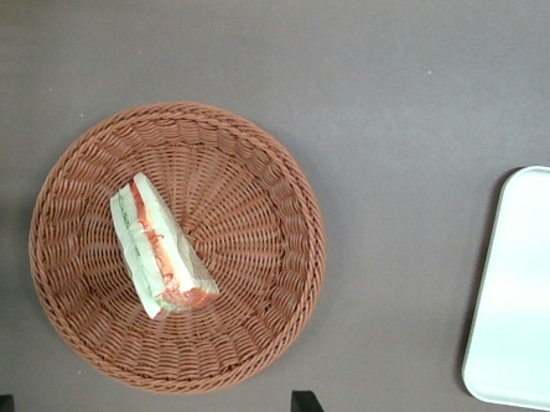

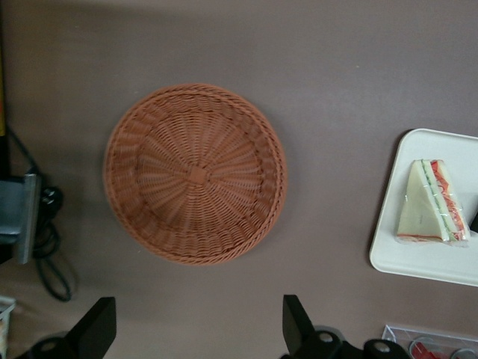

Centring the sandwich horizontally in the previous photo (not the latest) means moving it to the right.
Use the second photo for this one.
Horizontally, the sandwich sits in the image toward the right.
